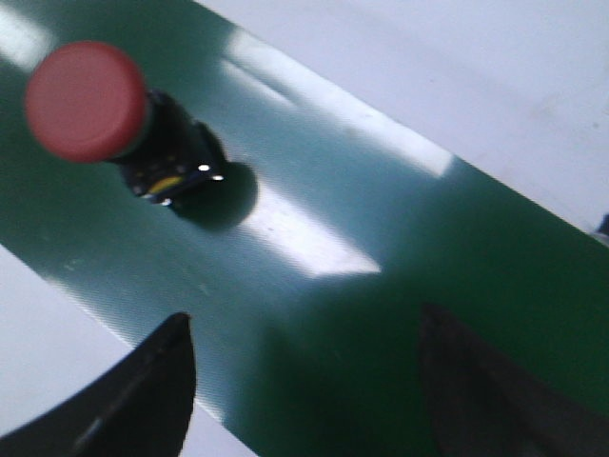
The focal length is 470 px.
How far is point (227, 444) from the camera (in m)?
0.261
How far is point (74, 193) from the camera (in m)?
0.215
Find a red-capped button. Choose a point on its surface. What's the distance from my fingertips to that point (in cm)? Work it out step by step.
Where the fingertips would meet: at (313, 346), depth: about 11.7 cm
Red-capped button: at (86, 94), depth: about 12.6 cm
Forward = object depth - fingertip depth = 12.6 - 11.7 = 0.9 cm
Right of the fingertips: about -6.0 cm
Down from the fingertips: about -6.5 cm
Distance = sqrt(forward^2 + right^2 + down^2) = sqrt(0.9^2 + (-6.0)^2 + (-6.5)^2) = 8.9 cm
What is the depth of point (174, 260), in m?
0.205
